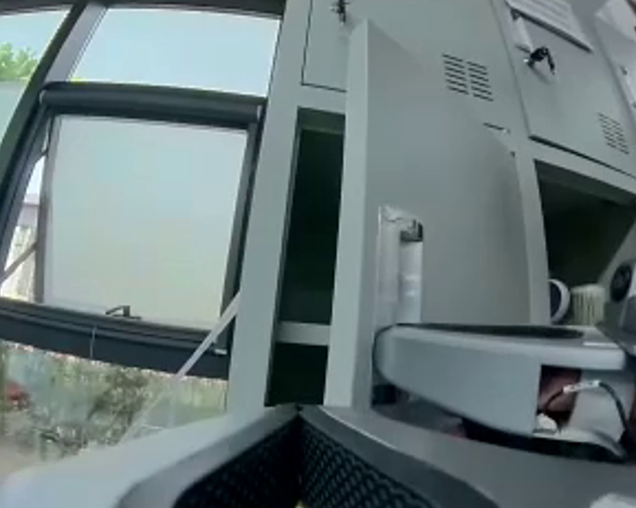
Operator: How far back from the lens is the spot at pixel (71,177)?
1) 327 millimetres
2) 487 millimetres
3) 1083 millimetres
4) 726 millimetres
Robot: 3
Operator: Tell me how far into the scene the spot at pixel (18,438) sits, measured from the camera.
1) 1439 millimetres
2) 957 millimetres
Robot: 2
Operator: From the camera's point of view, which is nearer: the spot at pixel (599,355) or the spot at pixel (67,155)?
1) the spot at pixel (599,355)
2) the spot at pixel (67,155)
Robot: 1
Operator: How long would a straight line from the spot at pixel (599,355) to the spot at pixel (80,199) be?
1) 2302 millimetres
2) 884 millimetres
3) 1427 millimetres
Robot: 3
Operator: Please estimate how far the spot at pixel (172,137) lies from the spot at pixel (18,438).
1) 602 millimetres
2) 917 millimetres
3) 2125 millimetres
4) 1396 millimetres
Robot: 4
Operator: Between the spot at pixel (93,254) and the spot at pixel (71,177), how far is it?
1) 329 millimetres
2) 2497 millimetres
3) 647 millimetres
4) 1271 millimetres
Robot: 1
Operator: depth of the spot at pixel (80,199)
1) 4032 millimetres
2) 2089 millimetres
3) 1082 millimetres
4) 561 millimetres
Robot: 3
